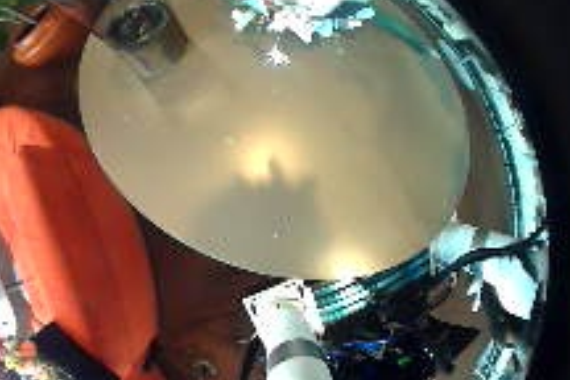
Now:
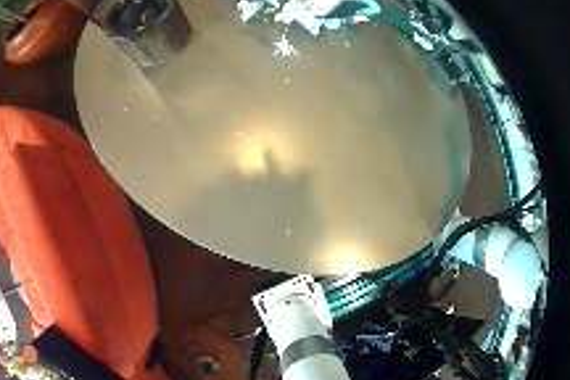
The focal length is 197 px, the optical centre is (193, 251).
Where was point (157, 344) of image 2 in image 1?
[155, 345]
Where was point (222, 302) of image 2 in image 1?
[221, 306]
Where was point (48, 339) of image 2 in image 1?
[48, 336]
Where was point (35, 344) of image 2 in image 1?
[34, 340]
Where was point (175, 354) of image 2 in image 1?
[173, 357]
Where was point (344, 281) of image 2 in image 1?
[336, 286]
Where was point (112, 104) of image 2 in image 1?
[114, 111]
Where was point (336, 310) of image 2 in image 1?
[328, 314]
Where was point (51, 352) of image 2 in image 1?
[50, 349]
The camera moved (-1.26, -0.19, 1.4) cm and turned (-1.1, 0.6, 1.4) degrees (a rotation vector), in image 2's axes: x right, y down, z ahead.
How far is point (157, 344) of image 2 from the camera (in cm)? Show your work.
Match in image 1: (155, 345)
Lens distortion: too large to triangulate
Depth by eye: about 134.2 cm
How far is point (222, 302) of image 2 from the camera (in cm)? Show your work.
Match in image 1: (221, 306)
Lens distortion: small
With the camera's turn undone = (221, 306) rotated by (1.1, -0.6, -1.4) degrees = (220, 301)
Shift in x = 220 - 222 = -2 px, too small to triangulate
Depth by eye: about 111.1 cm
